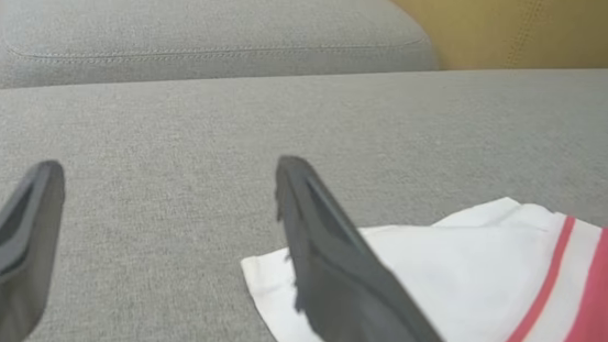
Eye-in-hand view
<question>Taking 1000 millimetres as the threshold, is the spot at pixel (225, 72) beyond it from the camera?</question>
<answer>No.</answer>
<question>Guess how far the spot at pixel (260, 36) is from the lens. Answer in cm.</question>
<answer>About 61.8 centimetres from the camera.</answer>
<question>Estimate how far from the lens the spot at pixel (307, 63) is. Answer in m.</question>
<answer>About 0.637 metres.</answer>
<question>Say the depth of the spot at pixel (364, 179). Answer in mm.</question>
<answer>It's about 338 millimetres away.</answer>
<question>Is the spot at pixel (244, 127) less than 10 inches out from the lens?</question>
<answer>No.</answer>
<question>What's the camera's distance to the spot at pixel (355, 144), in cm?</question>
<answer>Close to 37.3 centimetres.</answer>
